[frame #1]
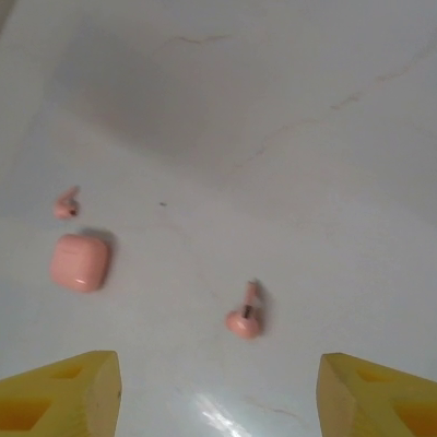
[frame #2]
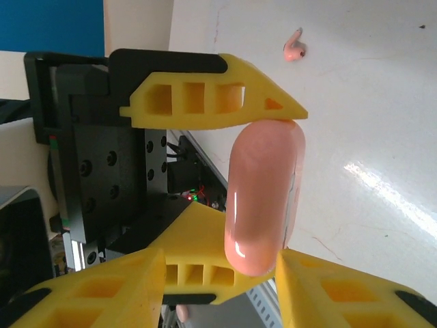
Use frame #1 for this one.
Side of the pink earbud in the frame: left.
